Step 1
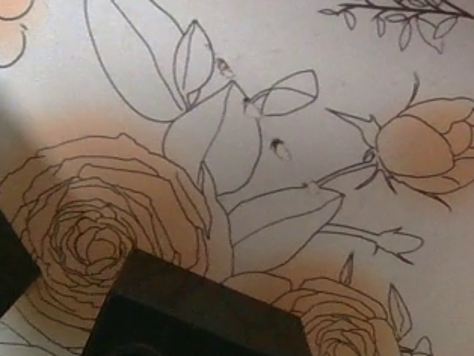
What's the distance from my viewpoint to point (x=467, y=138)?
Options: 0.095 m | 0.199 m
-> 0.095 m
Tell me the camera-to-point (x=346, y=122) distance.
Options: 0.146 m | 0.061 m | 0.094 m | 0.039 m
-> 0.094 m
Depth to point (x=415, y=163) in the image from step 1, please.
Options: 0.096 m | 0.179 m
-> 0.096 m
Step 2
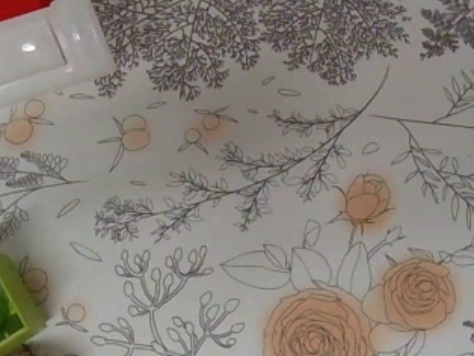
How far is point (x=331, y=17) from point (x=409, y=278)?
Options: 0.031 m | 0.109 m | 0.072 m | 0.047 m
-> 0.109 m
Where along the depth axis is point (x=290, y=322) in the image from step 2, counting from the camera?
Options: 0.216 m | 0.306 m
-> 0.216 m
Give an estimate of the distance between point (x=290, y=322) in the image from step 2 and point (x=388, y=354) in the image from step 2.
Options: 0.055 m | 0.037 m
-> 0.037 m
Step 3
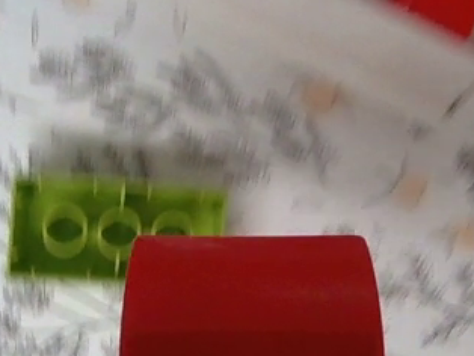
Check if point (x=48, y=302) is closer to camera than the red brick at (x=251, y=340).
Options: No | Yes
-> No
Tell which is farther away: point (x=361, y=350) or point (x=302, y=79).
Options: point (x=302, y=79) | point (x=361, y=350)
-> point (x=302, y=79)
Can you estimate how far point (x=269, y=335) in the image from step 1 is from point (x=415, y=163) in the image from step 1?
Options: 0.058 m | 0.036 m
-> 0.036 m
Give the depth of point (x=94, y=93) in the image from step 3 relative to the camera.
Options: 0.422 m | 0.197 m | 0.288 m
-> 0.197 m
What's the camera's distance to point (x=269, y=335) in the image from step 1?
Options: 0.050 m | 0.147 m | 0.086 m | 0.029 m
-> 0.086 m
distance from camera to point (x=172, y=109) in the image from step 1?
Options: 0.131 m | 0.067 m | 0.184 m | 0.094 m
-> 0.094 m
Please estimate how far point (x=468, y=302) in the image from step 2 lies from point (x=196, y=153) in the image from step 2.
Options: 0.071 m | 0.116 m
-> 0.116 m
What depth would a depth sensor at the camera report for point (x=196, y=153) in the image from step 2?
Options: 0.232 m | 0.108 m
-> 0.232 m
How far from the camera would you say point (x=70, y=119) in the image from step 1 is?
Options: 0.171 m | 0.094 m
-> 0.094 m
